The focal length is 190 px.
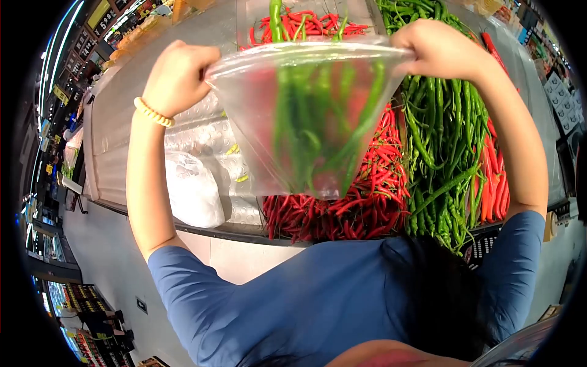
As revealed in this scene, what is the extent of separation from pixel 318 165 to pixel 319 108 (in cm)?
11.8

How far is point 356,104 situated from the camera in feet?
0.938

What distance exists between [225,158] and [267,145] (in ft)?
0.899

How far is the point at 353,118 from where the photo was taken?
299 millimetres

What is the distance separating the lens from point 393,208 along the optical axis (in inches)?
16.60

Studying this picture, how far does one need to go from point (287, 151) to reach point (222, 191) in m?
0.308

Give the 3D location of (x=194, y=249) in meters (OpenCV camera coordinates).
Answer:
(-1.062, 0.702, 1.524)

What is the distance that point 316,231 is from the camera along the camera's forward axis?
0.442 meters

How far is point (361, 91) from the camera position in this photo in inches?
10.50

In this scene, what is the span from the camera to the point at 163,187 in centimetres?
20.9

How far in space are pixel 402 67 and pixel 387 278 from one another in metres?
0.262

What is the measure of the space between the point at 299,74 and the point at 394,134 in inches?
11.29

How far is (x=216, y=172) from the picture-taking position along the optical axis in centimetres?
54.2

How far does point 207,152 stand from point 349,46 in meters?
0.516

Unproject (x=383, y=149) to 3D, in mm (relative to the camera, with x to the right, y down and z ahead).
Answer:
(187, -65, 403)

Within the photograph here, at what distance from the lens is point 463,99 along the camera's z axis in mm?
292

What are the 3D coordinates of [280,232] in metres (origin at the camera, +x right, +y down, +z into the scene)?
(-0.057, 0.139, 0.468)

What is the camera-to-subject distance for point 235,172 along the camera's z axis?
0.541m
